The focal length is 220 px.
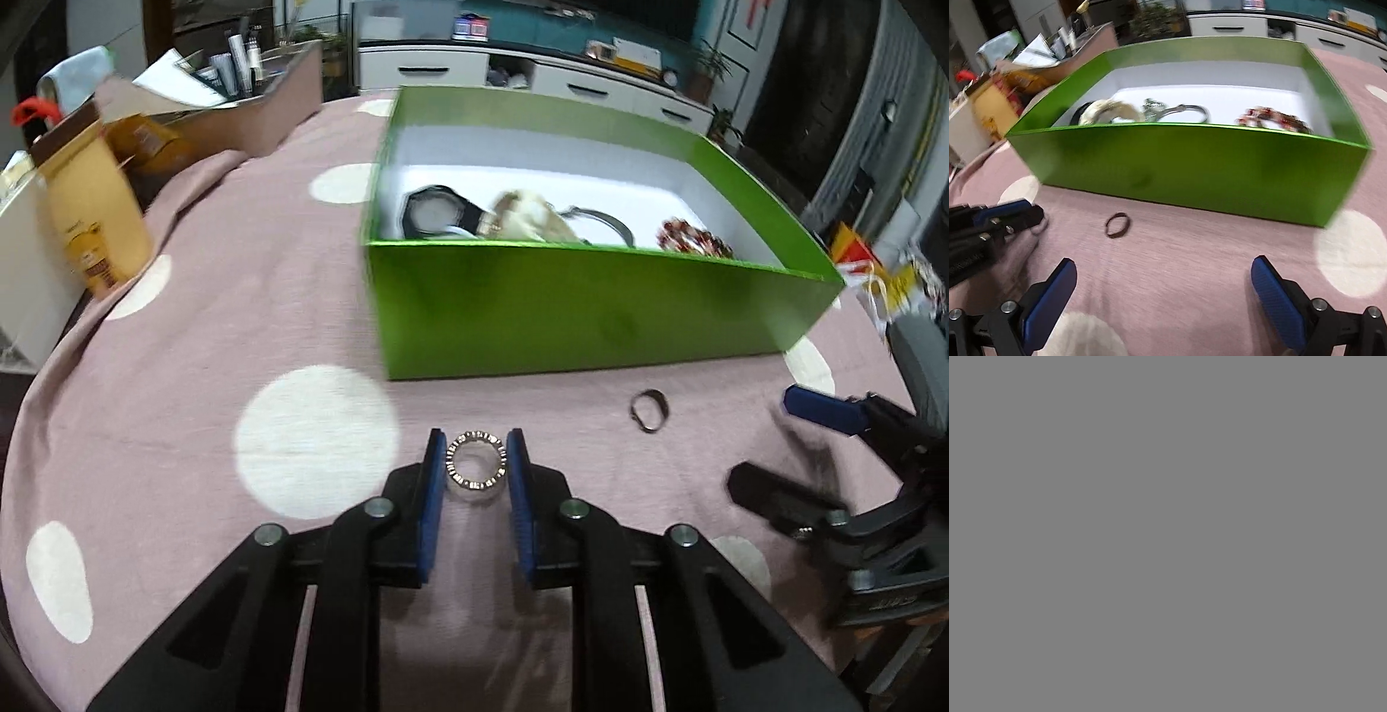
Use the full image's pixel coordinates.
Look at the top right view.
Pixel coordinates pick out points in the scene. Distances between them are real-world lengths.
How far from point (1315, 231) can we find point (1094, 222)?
16.7 centimetres

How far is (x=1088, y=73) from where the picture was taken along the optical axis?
26.5cm

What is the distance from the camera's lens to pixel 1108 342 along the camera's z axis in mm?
104

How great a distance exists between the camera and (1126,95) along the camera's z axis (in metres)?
0.31

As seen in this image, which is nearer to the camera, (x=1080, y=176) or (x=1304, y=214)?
(x=1304, y=214)

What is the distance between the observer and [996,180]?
25.6cm

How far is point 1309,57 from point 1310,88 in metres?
0.04

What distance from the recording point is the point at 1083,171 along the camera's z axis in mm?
167

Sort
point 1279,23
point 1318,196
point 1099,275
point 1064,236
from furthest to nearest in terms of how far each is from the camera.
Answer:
point 1279,23 > point 1064,236 > point 1099,275 > point 1318,196

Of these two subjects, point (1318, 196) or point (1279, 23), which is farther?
point (1279, 23)

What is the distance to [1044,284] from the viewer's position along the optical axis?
78mm

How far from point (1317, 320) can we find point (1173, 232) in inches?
4.28

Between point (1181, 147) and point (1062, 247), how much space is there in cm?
12.3

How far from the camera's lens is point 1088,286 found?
0.435 ft

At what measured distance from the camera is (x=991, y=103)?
293 mm

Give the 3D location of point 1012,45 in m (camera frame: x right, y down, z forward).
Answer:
(-0.459, -0.412, 0.454)

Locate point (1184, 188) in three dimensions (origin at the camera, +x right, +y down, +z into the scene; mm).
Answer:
(11, 7, 143)

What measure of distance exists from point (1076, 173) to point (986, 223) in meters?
0.08

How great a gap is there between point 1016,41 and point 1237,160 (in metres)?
0.74

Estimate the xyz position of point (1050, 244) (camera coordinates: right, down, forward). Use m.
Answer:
(-0.098, 0.054, 0.163)

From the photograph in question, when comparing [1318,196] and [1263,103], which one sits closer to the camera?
[1318,196]

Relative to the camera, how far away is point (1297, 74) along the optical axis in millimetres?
224

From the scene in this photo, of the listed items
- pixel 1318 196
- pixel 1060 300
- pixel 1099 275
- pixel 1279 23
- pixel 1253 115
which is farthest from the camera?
pixel 1279 23
